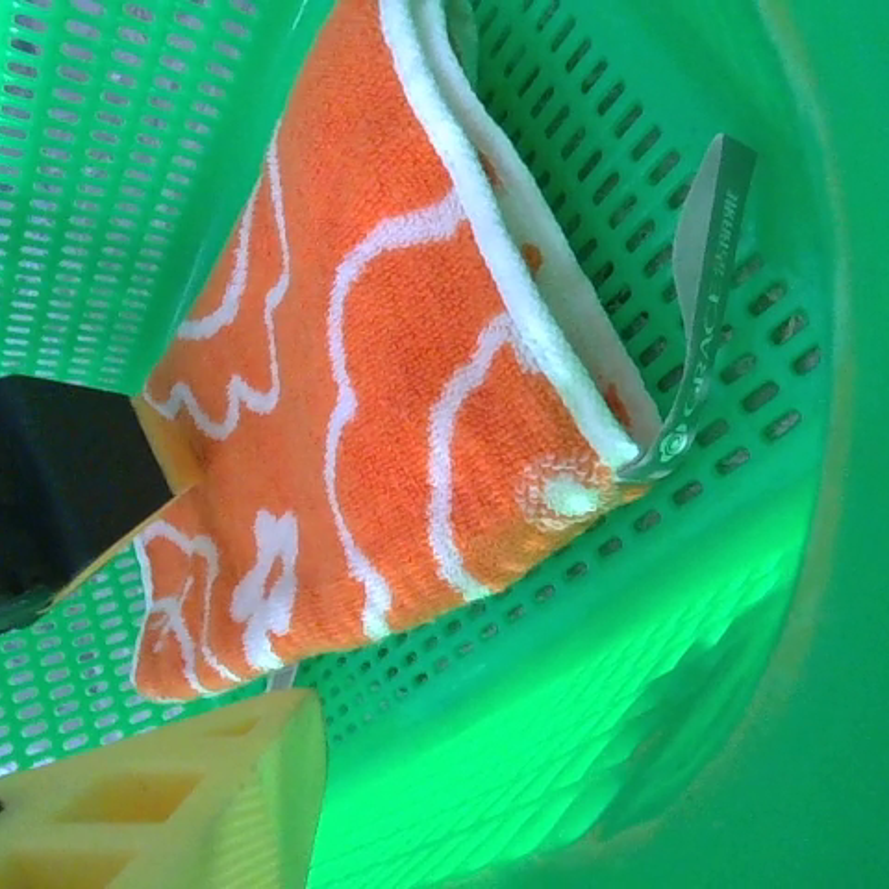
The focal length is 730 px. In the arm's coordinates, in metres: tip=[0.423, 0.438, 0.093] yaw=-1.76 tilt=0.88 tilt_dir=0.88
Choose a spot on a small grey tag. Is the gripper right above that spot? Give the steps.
Small grey tag: at (708, 199)
Where the gripper would land: (753, 609)
Error right in the image ≈ -0.007 m
Error up in the image ≈ 0.078 m
Image right, in the arm's axes = (cos(yaw), sin(yaw)) = (cos(-1.76), sin(-1.76)) = (-0.188, -0.982)
Image up, in the arm's axes = (-sin(yaw), cos(yaw)) = (0.982, -0.188)
Move = error right · image right + error up · image up = -0.007 · (-0.188, -0.982) + 0.078 · (0.982, -0.188) = (0.078, -0.008) m
Target = tip + move = (0.423, 0.438) + (0.078, -0.008) = (0.501, 0.430) m
Length of the move = √(0.078² + (-0.008)²) = 0.078 m
Lined up (within 0.02 m)? 0.078 ≥ 0.02, so no
